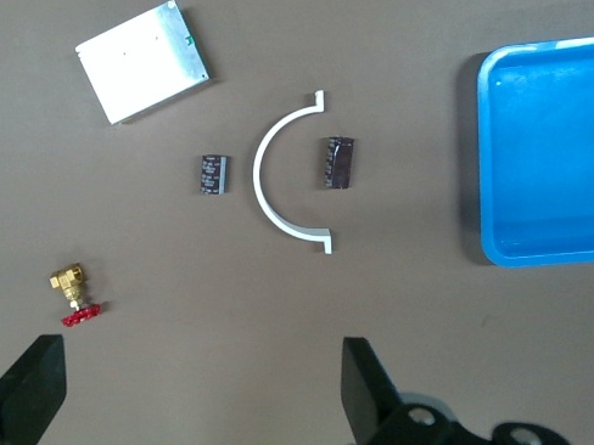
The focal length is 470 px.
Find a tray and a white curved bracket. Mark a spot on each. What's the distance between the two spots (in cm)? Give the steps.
Tray: pixel (547, 94), depth ≈ 56.3 cm
White curved bracket: pixel (319, 235), depth ≈ 58.6 cm
Offset across the image ≈ 32.1 cm
Depth offset = 58.6 − 56.3 = 2.3 cm
Total distance = √(offset across the image² + depth offset²) = √(32.1² + 2.3²) = 32.2 cm
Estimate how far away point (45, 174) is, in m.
0.61
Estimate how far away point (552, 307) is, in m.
0.60
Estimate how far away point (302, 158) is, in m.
0.59
